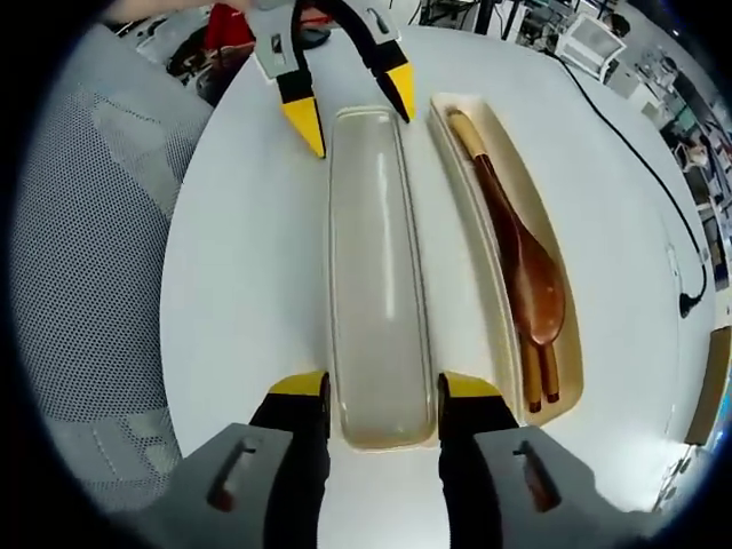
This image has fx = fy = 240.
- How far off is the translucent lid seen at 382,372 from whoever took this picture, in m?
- The translucent lid seen at 382,372 sits about 0.119 meters away.
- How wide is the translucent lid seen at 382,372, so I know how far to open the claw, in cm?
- About 5.0 centimeters.
